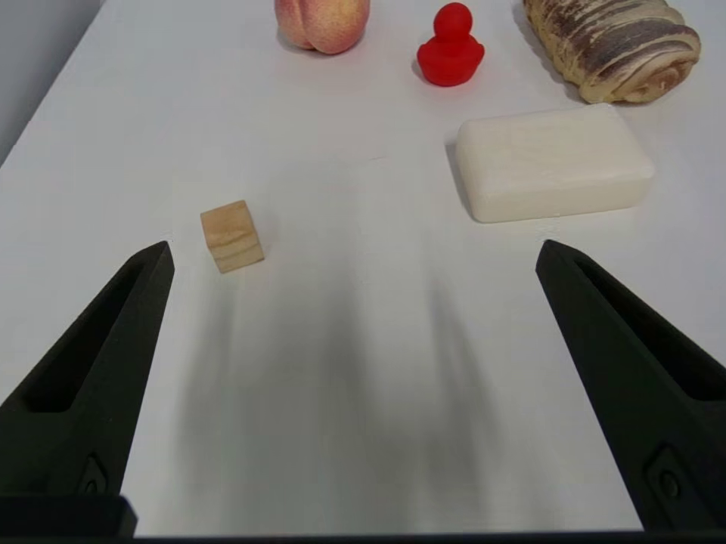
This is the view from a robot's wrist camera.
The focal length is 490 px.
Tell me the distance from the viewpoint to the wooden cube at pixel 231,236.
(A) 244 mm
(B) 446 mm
A
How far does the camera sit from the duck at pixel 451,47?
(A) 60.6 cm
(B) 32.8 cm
B
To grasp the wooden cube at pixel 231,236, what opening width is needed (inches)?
1.0 in.
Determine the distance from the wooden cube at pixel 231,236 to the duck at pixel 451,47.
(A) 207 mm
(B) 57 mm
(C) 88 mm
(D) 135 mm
A
